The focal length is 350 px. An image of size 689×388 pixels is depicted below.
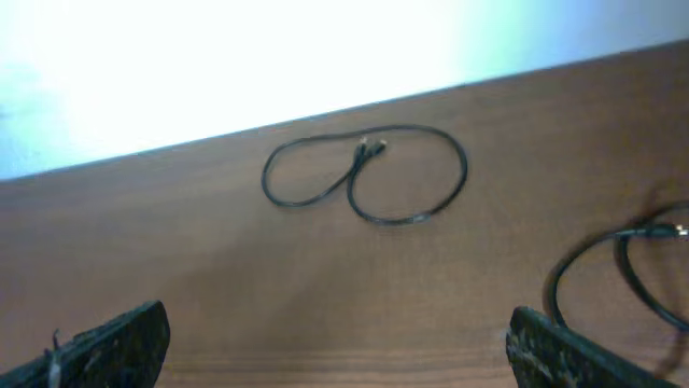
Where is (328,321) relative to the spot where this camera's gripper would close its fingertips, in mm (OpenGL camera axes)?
(-12, -89, -242)

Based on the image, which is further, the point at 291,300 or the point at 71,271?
the point at 71,271

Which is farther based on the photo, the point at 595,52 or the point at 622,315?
the point at 595,52

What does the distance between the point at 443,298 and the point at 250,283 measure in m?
0.206

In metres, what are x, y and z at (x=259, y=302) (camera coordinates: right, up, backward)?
(-0.086, -0.115, -0.369)

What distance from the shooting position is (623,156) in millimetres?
387

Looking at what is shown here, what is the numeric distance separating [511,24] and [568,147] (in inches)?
7.77

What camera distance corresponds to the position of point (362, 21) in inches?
19.09

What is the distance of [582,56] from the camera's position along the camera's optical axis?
51.8 cm

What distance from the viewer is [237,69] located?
53.7 centimetres

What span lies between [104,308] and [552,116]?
2.006 ft

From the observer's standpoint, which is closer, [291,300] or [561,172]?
[291,300]

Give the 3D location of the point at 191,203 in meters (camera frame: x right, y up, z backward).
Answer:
(-0.220, -0.015, -0.511)

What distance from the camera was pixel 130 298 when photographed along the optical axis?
0.416 meters

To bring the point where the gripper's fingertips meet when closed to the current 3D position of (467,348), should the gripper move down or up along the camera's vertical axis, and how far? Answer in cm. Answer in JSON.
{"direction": "down", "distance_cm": 9.5}

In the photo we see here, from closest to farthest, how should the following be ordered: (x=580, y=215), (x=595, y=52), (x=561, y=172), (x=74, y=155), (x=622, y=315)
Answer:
1. (x=622, y=315)
2. (x=580, y=215)
3. (x=561, y=172)
4. (x=595, y=52)
5. (x=74, y=155)

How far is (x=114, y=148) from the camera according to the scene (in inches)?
25.47

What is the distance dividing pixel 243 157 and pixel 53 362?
51.7cm

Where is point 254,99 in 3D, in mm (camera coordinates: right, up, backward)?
(-143, 154, -575)

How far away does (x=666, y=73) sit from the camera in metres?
0.463

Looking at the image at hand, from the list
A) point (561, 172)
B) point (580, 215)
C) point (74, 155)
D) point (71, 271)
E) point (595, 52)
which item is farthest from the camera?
point (74, 155)

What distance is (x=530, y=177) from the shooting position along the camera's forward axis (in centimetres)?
39.8

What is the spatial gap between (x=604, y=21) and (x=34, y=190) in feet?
3.230

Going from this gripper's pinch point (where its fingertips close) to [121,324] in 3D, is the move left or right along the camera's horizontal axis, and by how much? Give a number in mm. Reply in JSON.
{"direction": "left", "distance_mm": 48}

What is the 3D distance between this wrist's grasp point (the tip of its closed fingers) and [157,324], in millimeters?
47

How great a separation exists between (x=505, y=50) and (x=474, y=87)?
0.217 feet

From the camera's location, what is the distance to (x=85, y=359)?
0.212ft
